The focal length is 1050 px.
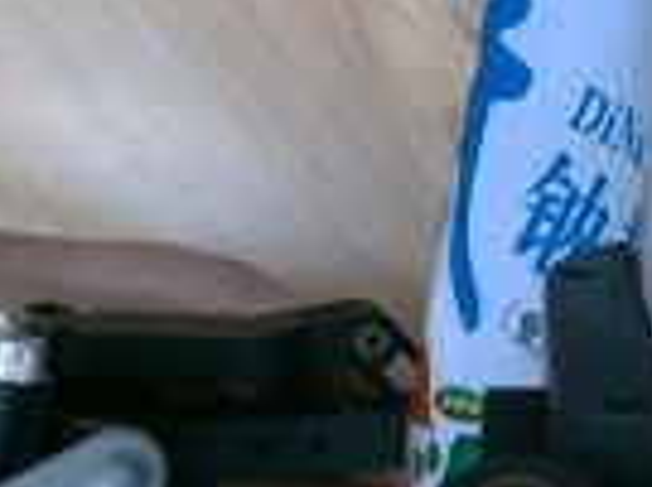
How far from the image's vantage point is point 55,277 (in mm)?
220

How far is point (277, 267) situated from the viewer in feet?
0.944

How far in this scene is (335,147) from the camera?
0.937 ft

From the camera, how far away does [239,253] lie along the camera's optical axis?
0.954 ft

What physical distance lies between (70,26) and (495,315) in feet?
0.684

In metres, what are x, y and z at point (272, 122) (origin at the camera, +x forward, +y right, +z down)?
(0.291, -0.012, -0.032)

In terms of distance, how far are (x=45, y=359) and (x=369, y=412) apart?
61 mm

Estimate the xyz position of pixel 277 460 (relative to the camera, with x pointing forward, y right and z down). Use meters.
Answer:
(0.179, -0.007, 0.036)

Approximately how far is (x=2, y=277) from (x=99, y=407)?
0.055 metres

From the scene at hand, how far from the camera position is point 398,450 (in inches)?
7.12

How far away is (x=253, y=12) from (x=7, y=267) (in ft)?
0.355

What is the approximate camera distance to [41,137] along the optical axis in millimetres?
310

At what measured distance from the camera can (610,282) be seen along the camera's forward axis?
0.348ft

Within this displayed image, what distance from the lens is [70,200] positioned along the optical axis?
1.004 ft

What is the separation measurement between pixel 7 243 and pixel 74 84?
3.68 inches

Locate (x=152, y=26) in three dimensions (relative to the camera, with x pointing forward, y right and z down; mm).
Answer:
(303, -45, -58)

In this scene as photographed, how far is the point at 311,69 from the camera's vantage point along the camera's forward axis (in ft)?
0.948
